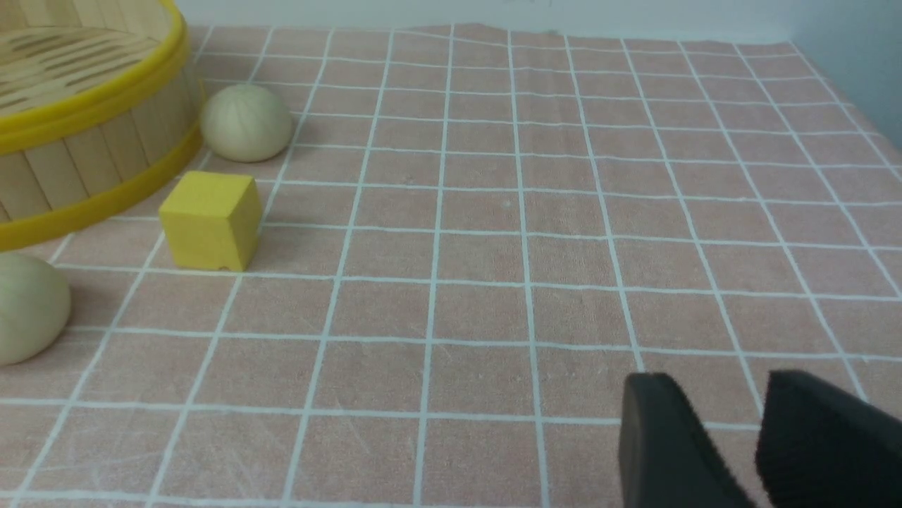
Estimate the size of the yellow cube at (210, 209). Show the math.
Real size ≈ 4.9 cm
Endpoints: (207, 269), (212, 173)
Size in pixels = √((212 − 207)² + (269 − 173)²) = 96 px
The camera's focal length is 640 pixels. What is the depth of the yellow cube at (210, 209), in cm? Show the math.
Distance from the camera = focal length × real size / size in pixels = 640 × 4.9 / 96 = 32.7 cm
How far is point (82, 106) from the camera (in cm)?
31.8
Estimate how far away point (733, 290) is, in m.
0.327
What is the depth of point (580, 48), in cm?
54.6
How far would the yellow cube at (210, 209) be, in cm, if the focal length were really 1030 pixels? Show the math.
Distance from the camera = focal length × real size / size in pixels = 1030 × 4.9 / 96 = 52.6 cm
